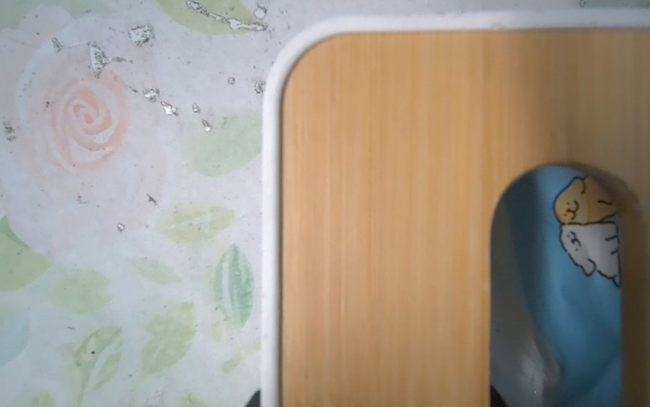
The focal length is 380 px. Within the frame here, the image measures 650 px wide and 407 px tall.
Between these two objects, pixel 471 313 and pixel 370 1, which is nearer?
pixel 471 313

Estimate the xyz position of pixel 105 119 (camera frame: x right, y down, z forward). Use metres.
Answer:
(-0.109, -0.040, 0.204)

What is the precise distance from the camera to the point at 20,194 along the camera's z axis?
210 mm

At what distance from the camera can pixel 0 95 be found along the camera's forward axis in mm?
209

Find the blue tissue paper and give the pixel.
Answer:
(575, 303)

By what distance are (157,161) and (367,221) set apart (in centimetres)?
15.8

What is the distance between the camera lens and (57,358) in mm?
211

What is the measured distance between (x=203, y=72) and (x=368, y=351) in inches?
6.56

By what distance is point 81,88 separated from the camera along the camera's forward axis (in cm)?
20.4

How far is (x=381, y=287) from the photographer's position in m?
0.074

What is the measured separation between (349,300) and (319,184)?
2.2 centimetres

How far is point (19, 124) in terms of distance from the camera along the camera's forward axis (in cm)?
20.9

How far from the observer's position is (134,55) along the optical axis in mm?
201

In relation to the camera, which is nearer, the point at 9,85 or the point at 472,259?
the point at 472,259

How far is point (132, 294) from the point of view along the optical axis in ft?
0.674

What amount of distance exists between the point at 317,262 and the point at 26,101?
20.7cm

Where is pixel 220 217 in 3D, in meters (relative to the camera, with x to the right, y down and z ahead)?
(-0.051, 0.006, 0.199)

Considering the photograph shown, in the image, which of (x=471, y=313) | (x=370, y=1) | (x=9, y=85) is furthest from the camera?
(x=9, y=85)
